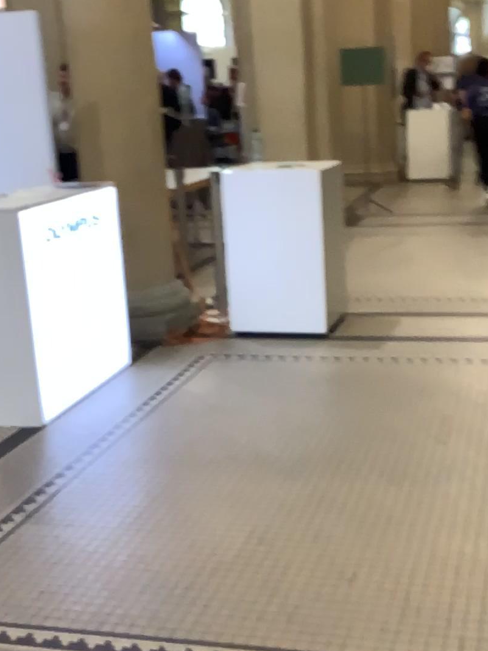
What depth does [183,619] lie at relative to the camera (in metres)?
2.87

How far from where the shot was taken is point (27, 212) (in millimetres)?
4493

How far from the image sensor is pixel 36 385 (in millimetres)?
4577

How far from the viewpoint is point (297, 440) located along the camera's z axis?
4.22 meters

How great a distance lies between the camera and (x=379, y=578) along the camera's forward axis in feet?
9.91

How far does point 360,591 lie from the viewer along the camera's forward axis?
2.95 meters

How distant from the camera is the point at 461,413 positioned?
4.37m

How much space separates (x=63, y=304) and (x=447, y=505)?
7.21 feet

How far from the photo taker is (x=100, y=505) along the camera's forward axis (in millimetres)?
3718

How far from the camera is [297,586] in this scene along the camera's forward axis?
300 centimetres

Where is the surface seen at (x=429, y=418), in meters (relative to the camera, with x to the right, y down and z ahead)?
(0.82, 0.41, 4.35)

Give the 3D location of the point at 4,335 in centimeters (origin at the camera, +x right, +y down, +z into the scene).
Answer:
(-108, 5, 453)

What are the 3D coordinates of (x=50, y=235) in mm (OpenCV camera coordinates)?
(-905, -423, 4675)
